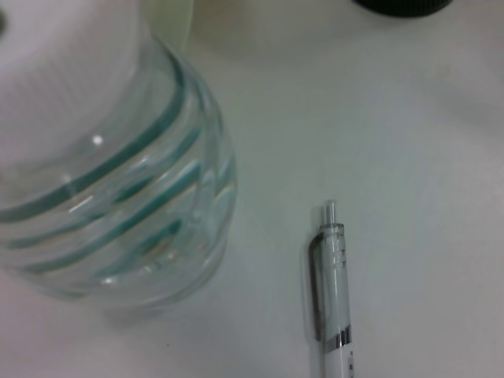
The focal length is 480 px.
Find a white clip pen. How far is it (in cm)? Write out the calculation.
Location: (327, 257)
Endpoints: (312, 291), (347, 288)
Apparent span = sqrt((347 - 312)^2 + (291 - 288)^2) = 35 px
Actual span: about 1.6 cm
Depth = focal length * actual span / apparent span = 480 * 1.6 / 35 = 21.9 cm
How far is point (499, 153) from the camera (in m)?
0.240
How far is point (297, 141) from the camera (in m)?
0.234
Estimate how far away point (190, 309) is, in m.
0.212
